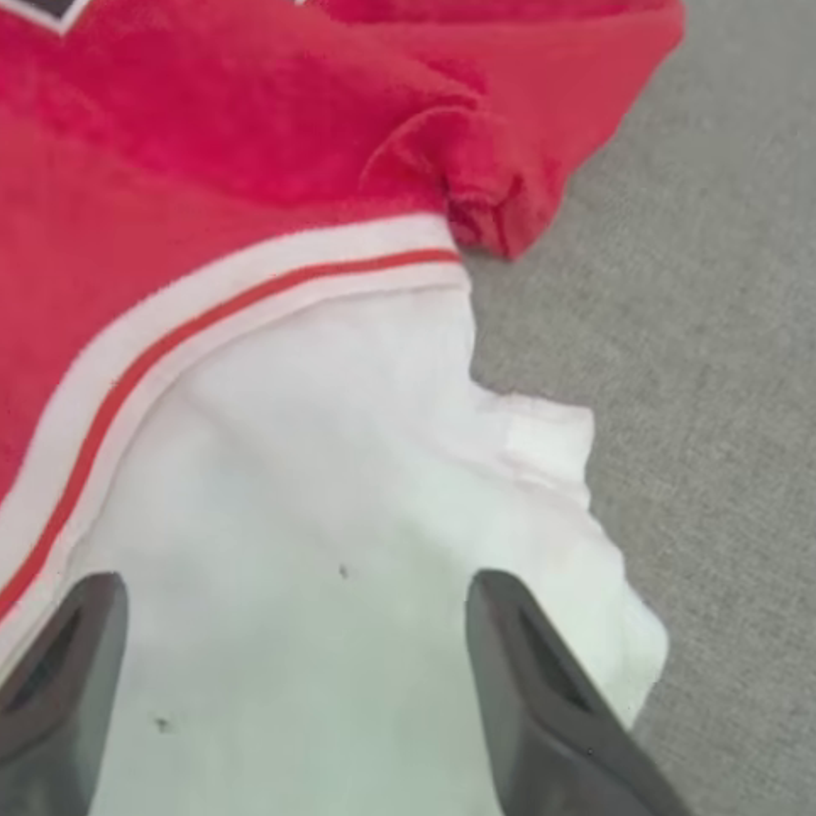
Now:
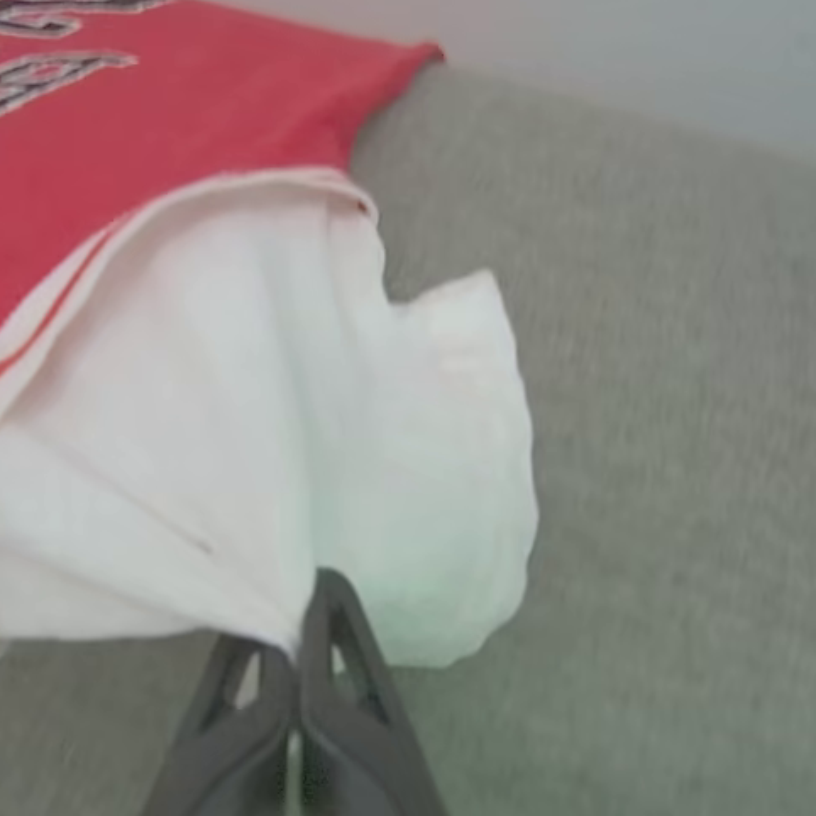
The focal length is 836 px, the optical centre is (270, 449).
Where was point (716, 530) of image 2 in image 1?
[807, 190]
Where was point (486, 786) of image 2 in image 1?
[617, 314]
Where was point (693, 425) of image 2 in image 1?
[801, 110]
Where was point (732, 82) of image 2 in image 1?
out of view
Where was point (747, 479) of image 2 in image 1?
out of view
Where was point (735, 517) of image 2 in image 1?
out of view
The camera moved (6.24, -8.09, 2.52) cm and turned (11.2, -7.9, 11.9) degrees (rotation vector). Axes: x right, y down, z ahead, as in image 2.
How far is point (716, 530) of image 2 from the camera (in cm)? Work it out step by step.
Same point in image 1: (807, 190)
Lens distortion: too large to triangulate
Depth ≈ 19.7 cm
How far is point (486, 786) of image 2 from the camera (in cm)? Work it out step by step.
Same point in image 1: (617, 314)
Lens distortion: small
Corrected for the turn = (617, 314) rotated by (-11.2, 7.9, -11.9) degrees = (731, 390)
Parallax in y = 390 - 786 = -396 px
Pixels from centre = 390 - 449 = -59 px
Depth = (focal length × move down - pixels from centre × move ahead) / parallax = (836 × (-8.09) - (-59) × 2.52) / (-396) = (-6763.24 - (-148.68)) / (-396) = -6614.56 / (-396) = 16.7 cm
